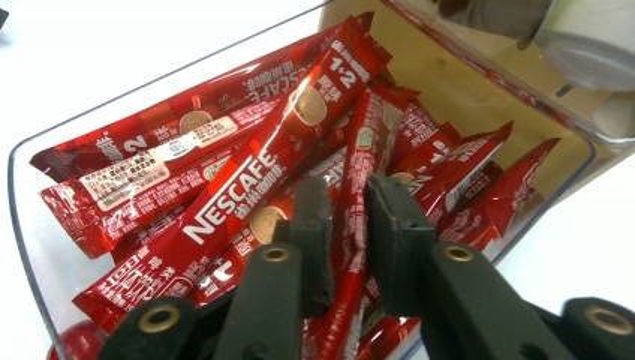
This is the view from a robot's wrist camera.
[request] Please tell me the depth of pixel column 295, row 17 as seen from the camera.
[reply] It's about 28.4 centimetres away.
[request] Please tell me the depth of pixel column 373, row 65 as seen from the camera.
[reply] It's about 14.5 centimetres away.
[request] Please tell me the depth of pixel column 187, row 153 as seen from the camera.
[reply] It's about 11.6 centimetres away.
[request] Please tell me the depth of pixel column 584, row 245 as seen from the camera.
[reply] It's about 20.2 centimetres away.
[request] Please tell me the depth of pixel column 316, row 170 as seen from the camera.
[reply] It's about 12.5 centimetres away.
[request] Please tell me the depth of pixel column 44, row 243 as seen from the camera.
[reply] It's about 14.2 centimetres away.
